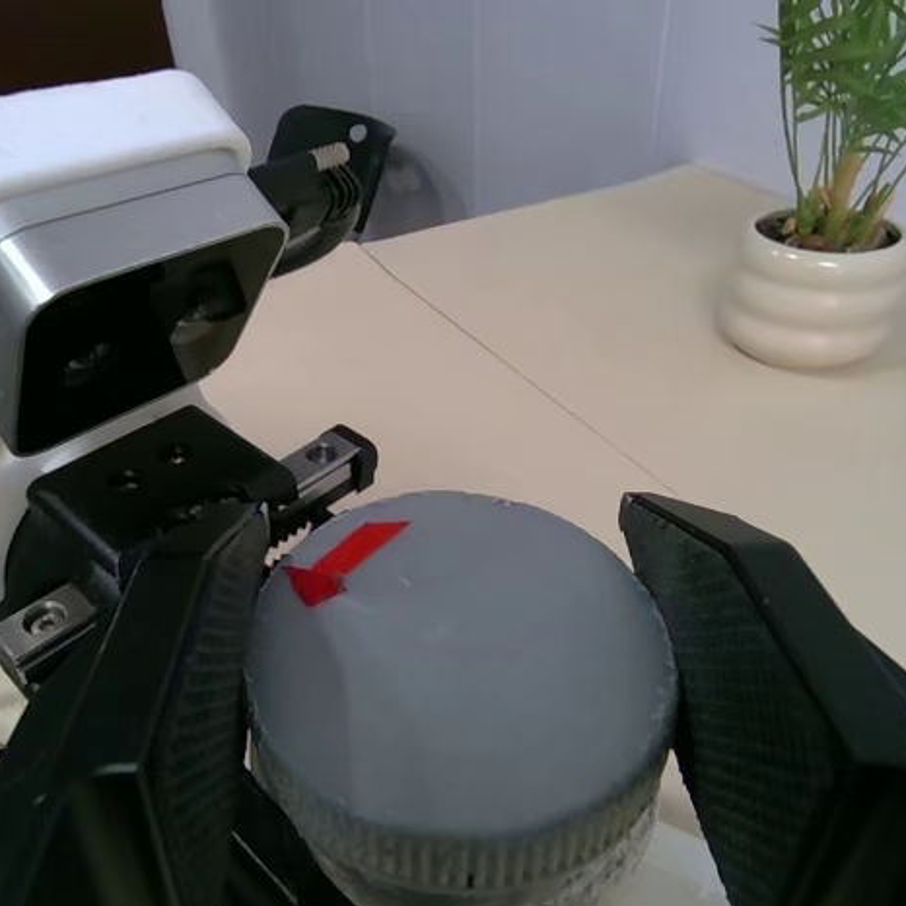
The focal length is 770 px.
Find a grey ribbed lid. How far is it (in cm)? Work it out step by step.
Pixel: (465, 718)
Edges: (251, 691), (675, 691)
Size in the image = 675 - 251 = 424 px
True size ≈ 4.5 cm
Depth = focal length * true size / size in the image = 770 * 4.5 / 424 = 8.2 cm
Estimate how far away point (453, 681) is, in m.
0.080
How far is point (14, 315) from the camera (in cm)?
8.9
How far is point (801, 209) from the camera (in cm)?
50.0
